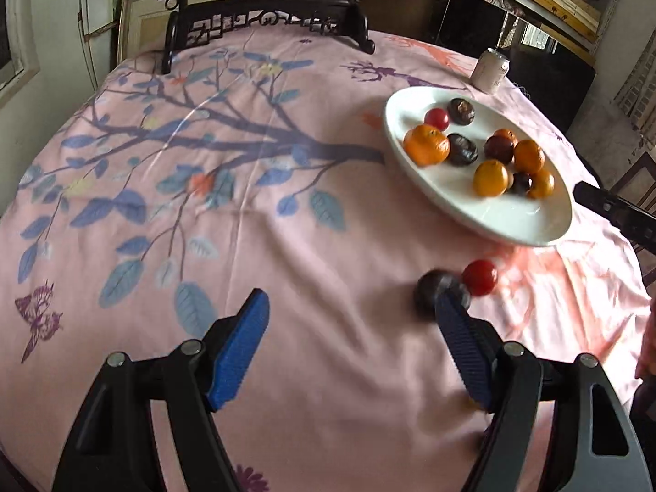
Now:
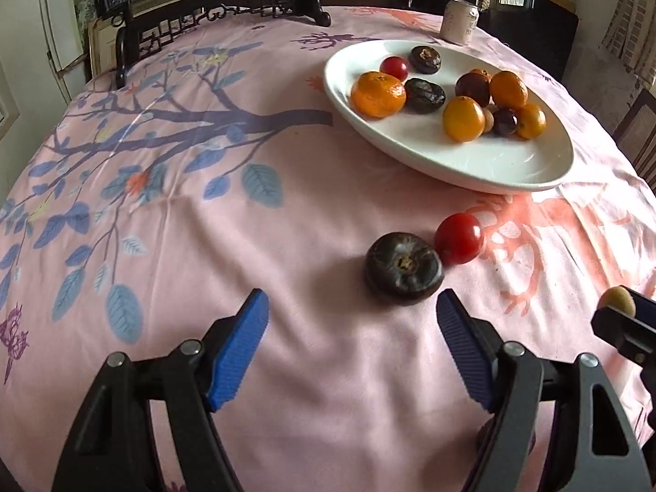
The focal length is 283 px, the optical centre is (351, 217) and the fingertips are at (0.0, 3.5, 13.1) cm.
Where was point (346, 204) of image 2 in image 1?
[397, 238]
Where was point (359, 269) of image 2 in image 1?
[409, 294]
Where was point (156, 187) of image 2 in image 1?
[224, 194]
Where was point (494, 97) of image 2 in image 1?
[516, 160]
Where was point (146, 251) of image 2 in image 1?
[218, 255]
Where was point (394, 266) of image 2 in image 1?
[437, 295]
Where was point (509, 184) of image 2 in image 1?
[520, 239]
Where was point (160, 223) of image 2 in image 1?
[233, 230]
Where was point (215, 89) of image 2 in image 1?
[273, 103]
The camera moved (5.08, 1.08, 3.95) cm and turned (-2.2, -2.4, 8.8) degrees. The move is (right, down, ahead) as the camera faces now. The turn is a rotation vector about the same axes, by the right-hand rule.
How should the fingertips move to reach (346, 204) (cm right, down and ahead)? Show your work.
In image 1: (397, 238)
Lens distortion: small
With the camera's turn undone = (397, 238) rotated by (2.2, 2.4, -8.8) degrees = (411, 219)
Disparity in x = 411 − 346 = 65 px
Pixels from centre = 411 − 351 = 60 px
Depth = (focal length × move right − pixels from centre × move ahead) / disparity = (283 × 5.08 − 60 × 3.95) / 65 = (1437.64 − 237) / 65 = 1200.64 / 65 = 18.5 cm
Right of the camera = (x − centre x) × depth / focal length = (346 − 351) × 18.5 / 283 = -0.3 cm
Down from the camera = (y − centre y) × depth / focal length = (204 − 217) × 18.5 / 283 = -0.8 cm
From the fingertips = (right, down, depth) − fingertips = (-0.3, -0.8, 18.5) − (0.0, 3.5, 13.1) = (-0.3, -4.3, 5.4) cm
Between the fingers? no
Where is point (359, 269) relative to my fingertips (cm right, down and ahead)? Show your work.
In image 1: (409, 294)
Lens distortion: small
With the camera's turn undone = (409, 294) rotated by (2.2, 2.4, -8.8) degrees = (431, 273)
Disparity in x = 431 − 359 = 72 px
Pixels from centre = 431 − 351 = 80 px
Depth = (focal length × move right − pixels from centre × move ahead) / disparity = (283 × 5.08 − 80 × 3.95) / 72 = (1437.64 − 316) / 72 = 1121.64 / 72 = 15.6 cm
Right of the camera = (x − centre x) × depth / focal length = (359 − 351) × 15.6 / 283 = 0.4 cm
Down from the camera = (y − centre y) × depth / focal length = (269 − 217) × 15.6 / 283 = 2.9 cm
From the fingertips = (right, down, depth) − fingertips = (0.4, 2.9, 15.6) − (0.0, 3.5, 13.1) = (0.4, -0.6, 2.5) cm
Between the fingers? no
